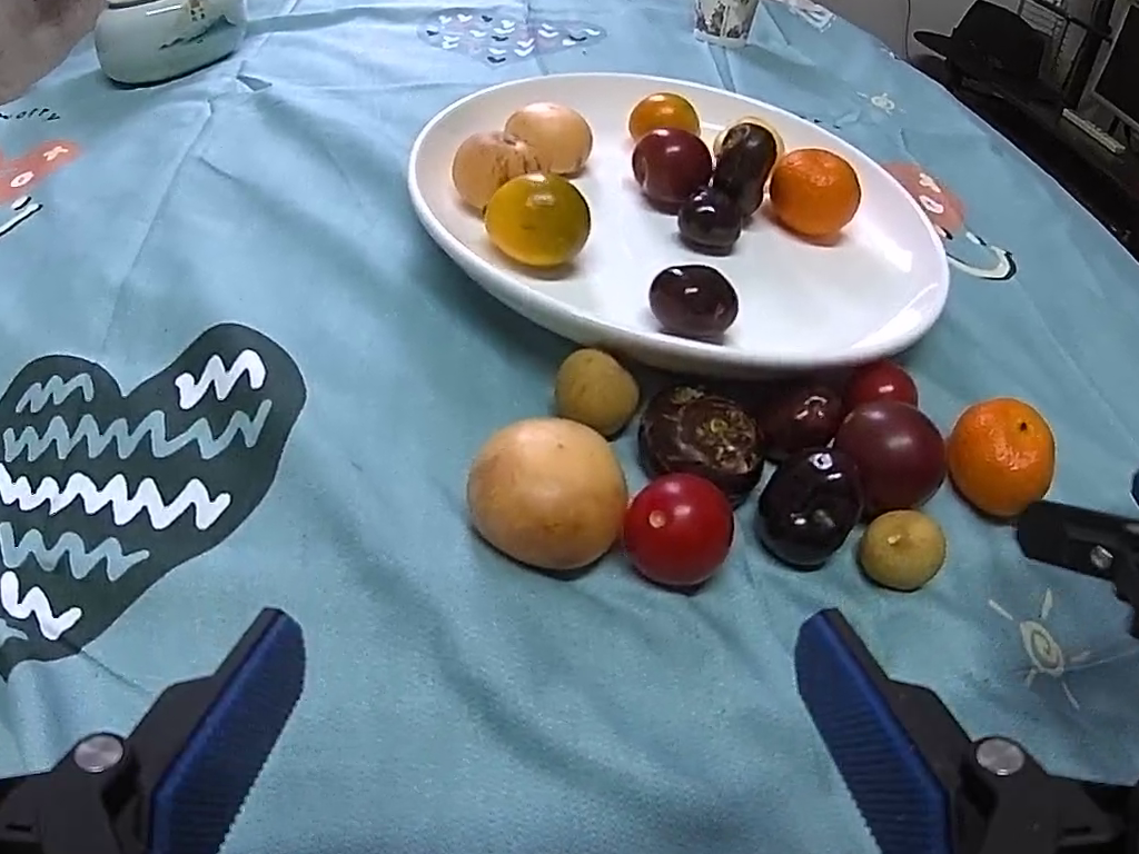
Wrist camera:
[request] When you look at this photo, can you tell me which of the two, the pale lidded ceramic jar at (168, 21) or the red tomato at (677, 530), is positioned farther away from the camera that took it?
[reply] The pale lidded ceramic jar is further.
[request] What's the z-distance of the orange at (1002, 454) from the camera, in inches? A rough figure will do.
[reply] The depth is 8in.
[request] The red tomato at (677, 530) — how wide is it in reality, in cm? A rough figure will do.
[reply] It's about 3cm across.
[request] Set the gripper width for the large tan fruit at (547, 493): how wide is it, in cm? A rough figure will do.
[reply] Close to 4cm.
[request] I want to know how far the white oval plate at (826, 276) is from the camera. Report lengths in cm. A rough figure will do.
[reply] 30cm, roughly.
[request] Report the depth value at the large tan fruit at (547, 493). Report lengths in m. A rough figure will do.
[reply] That's 0.18m.
